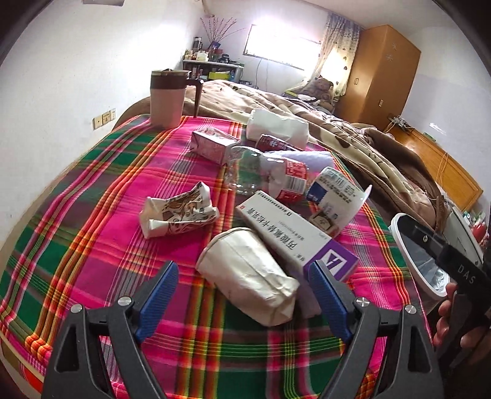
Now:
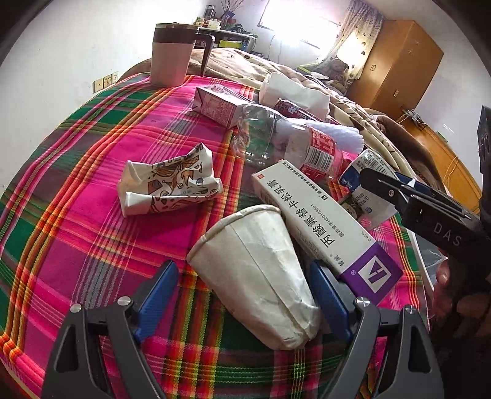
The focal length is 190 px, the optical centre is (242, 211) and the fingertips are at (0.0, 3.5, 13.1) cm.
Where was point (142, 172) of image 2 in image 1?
[159, 205]
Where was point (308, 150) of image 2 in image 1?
[284, 178]
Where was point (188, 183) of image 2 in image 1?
[193, 212]
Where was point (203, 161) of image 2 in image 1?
[203, 195]
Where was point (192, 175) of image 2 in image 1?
[195, 206]
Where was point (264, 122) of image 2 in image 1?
[248, 160]
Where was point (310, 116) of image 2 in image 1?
[289, 146]
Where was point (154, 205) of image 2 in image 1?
[170, 229]
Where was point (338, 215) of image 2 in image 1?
[300, 225]
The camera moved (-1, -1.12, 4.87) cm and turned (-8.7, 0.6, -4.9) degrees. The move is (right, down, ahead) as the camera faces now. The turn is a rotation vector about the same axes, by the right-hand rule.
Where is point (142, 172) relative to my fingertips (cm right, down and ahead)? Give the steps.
In image 1: (159, 205)
Lens distortion: too large to triangulate
Estimated depth ≈ 11.7 cm
Right of the camera ≈ -7.0 cm
Down from the camera ≈ -2.7 cm
Offset = (right, down, depth) − fingertips = (-7.0, -2.7, 11.7) − (0.0, 3.5, 13.1) = (-7.0, -6.2, -1.4) cm
Between the fingers? no
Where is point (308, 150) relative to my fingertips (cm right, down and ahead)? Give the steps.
In image 1: (284, 178)
Lens distortion: too large to triangulate
Estimated depth ≈ 16.4 cm
Right of the camera ≈ 6.2 cm
Down from the camera ≈ -5.8 cm
Offset = (right, down, depth) − fingertips = (6.2, -5.8, 16.4) − (0.0, 3.5, 13.1) = (6.2, -9.3, 3.3) cm
Between the fingers? no
